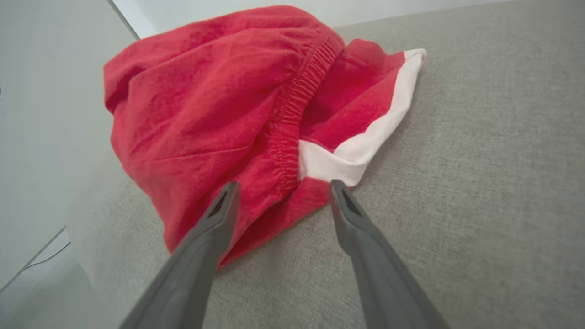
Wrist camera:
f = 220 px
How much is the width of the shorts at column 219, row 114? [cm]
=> The shorts at column 219, row 114: about 19 centimetres.
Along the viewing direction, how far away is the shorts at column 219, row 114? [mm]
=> Roughly 120 millimetres from the viewpoint.
